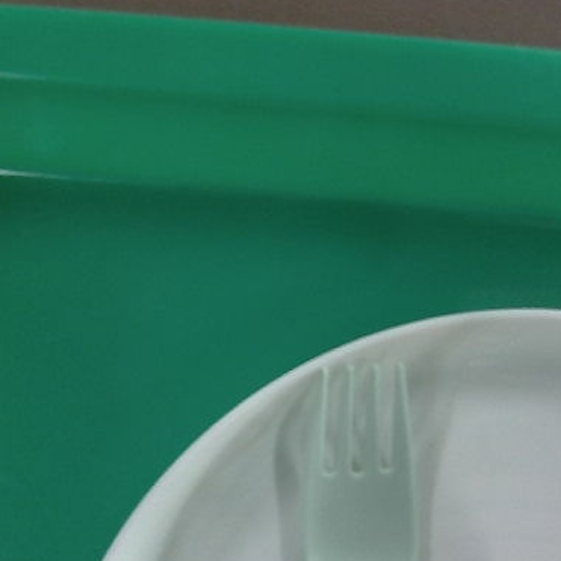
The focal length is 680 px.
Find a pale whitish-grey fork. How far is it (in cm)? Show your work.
Location: (360, 524)
Edges: (304, 530), (417, 530)
Span in the image = 417 - 304 = 113 px
Real span ≈ 2.4 cm
Depth = focal length × real span / span in the image = 680 × 2.4 / 113 = 14.4 cm
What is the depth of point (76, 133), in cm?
13.7
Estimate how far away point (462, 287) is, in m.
0.156
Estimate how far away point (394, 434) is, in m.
0.145
